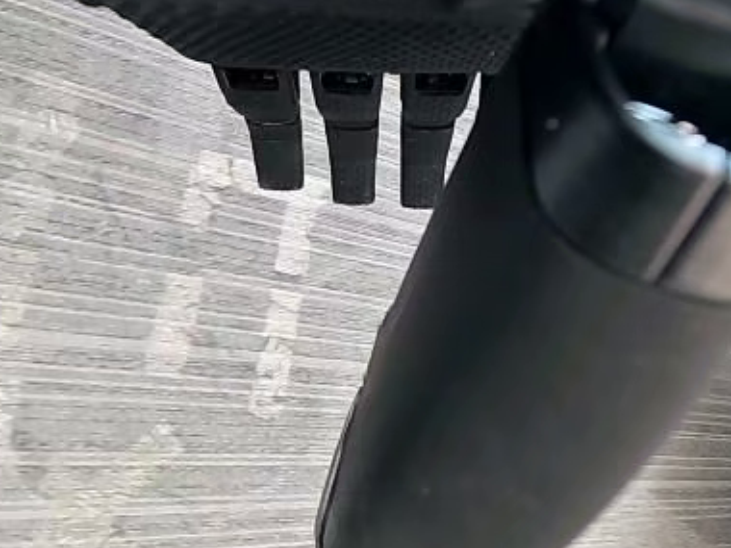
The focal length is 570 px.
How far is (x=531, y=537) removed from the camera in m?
0.07

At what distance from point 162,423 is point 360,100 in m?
0.58

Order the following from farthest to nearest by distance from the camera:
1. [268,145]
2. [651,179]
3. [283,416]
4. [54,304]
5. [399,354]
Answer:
1. [283,416]
2. [54,304]
3. [268,145]
4. [399,354]
5. [651,179]

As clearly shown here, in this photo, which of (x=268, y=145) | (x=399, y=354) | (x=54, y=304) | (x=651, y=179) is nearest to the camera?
(x=651, y=179)

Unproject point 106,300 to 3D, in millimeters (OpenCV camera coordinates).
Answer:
(-261, 26, 606)

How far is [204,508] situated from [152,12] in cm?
66.1

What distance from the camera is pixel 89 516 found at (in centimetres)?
59.1

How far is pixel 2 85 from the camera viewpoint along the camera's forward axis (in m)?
0.57

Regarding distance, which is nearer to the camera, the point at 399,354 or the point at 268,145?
the point at 399,354

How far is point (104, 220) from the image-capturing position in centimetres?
60.7

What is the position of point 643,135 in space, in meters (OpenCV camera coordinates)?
(0.022, -0.011, 0.043)

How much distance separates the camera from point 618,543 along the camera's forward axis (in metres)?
0.97

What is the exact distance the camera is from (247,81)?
114 mm

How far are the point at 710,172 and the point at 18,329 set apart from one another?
637 millimetres

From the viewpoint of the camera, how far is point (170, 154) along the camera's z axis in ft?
2.11

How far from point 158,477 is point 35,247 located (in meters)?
0.26

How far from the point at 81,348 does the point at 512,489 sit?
1.996ft

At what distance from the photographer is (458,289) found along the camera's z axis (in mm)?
57

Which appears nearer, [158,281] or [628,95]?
[628,95]

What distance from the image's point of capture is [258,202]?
2.270 feet

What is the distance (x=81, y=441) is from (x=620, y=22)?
2.124 ft

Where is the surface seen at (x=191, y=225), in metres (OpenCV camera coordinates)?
(-0.192, -0.054, 0.652)

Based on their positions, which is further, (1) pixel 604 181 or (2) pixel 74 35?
(2) pixel 74 35
